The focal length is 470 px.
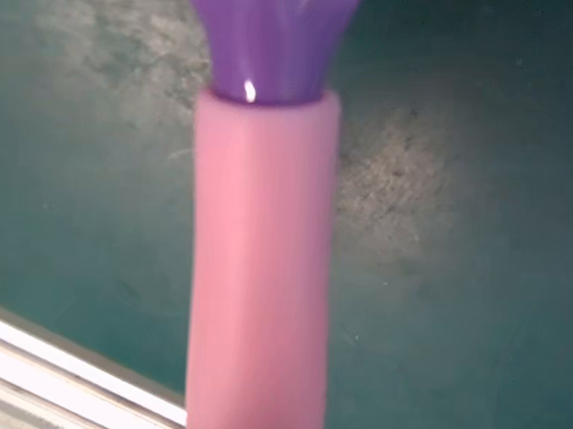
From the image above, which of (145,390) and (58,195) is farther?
(145,390)

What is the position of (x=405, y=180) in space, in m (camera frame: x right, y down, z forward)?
(0.031, -0.008, 0.132)

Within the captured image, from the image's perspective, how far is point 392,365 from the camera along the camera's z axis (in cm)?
16.9

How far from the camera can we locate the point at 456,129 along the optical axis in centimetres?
12.3

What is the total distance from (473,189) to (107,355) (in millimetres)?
146

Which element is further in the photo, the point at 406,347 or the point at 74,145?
the point at 406,347

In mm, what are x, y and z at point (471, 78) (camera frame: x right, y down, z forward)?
(42, -29, 116)

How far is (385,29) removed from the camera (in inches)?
4.42

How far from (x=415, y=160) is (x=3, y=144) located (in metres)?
0.121

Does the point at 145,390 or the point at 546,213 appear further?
the point at 145,390

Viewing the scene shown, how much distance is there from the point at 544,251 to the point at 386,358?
5.9cm

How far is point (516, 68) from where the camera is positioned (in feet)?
0.377

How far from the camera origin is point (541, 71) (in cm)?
11.5

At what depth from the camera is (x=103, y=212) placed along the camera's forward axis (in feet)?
0.481

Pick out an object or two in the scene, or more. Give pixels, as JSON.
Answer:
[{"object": "purple shovel", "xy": [257, 304]}]

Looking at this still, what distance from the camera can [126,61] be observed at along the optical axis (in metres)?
0.120

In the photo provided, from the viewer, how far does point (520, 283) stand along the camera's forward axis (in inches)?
5.73
